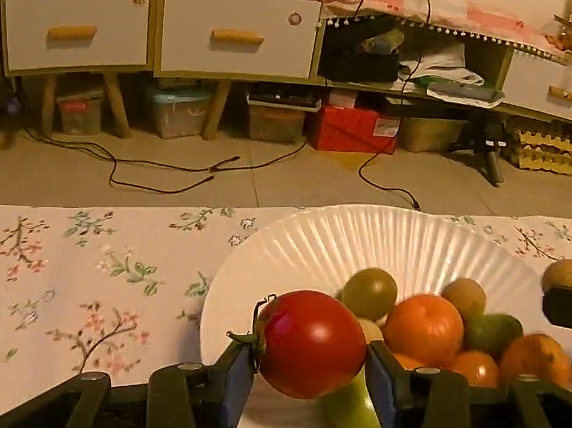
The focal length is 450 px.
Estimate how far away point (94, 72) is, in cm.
91.7
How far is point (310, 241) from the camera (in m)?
0.25
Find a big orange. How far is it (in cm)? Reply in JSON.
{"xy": [424, 326], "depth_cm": 21.2}
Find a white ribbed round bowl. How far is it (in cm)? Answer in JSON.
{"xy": [310, 249], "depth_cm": 25.1}
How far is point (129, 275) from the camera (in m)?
0.25
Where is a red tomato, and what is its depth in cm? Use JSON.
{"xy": [313, 353], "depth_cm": 13.6}
